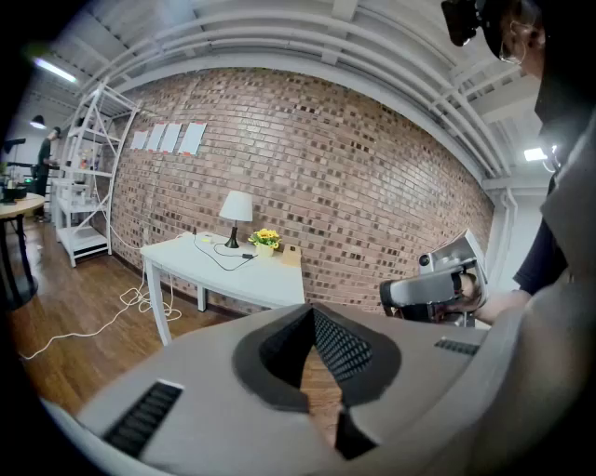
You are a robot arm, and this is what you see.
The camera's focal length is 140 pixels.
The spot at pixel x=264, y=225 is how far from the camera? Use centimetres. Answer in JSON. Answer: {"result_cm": 103.2}
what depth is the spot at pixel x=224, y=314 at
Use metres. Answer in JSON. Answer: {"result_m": 1.070}
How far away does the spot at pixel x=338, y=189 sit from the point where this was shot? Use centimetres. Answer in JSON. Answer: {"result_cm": 105.4}
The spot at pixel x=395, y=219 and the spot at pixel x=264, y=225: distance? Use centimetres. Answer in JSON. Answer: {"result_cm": 111.1}
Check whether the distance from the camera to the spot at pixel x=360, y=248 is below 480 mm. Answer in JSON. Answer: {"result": false}
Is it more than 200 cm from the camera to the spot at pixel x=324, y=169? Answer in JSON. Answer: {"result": false}
